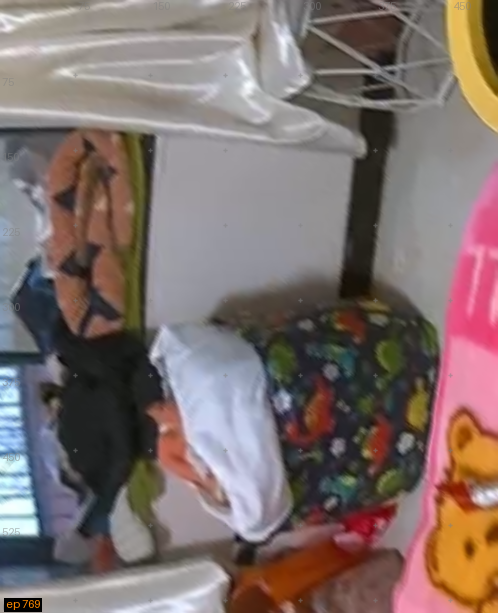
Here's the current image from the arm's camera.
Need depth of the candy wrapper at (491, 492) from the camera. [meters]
The depth is 0.34 metres.
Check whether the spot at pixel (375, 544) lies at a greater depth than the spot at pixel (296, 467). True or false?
True.
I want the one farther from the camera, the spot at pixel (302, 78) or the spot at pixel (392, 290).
The spot at pixel (392, 290), it's more distant.
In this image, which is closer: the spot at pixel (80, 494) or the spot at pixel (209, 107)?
The spot at pixel (209, 107), I think.
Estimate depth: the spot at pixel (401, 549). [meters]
1.46 metres from the camera.
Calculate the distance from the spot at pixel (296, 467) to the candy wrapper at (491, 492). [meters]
0.86 metres
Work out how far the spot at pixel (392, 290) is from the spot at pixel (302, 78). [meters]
Close to 0.63 metres.
